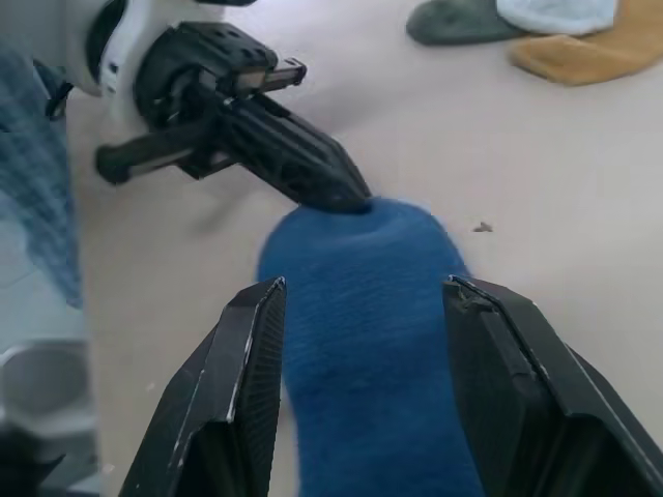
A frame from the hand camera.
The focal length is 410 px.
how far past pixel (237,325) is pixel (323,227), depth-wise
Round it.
~4 inches
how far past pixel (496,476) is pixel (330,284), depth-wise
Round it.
~3 inches
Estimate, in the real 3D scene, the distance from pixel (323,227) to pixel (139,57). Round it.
~4 inches
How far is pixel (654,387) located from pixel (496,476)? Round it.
~4 inches
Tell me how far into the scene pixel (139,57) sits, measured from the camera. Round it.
~6 inches
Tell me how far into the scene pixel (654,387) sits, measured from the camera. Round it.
~5 inches
